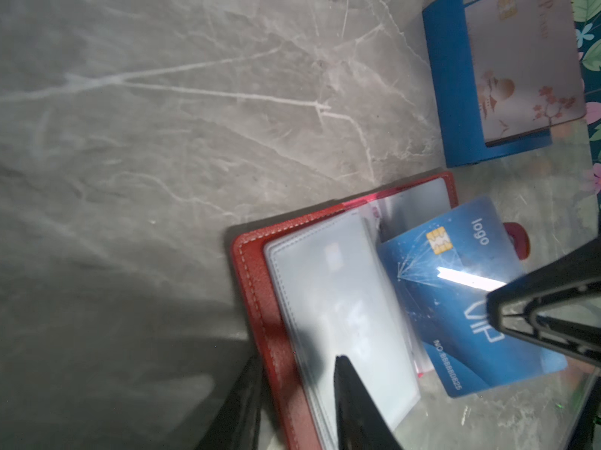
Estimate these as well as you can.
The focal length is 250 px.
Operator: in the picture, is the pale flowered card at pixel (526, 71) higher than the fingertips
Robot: Yes.
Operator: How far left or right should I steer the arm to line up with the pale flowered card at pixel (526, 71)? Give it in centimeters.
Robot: 14.7 centimeters right.
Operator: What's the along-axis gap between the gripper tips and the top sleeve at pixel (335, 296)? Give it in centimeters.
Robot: 2.8 centimeters.
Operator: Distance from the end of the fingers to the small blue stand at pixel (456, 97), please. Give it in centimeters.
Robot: 19.1 centimeters.
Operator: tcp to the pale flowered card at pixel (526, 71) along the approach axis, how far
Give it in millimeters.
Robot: 121 millimeters.
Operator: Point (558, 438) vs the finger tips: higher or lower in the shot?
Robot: Lower.
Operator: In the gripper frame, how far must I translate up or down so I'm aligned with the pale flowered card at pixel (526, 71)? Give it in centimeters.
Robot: 9.9 centimeters up.
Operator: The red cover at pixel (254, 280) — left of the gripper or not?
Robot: Yes.
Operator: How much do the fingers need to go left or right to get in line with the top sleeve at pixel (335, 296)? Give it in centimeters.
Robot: 1.7 centimeters right.
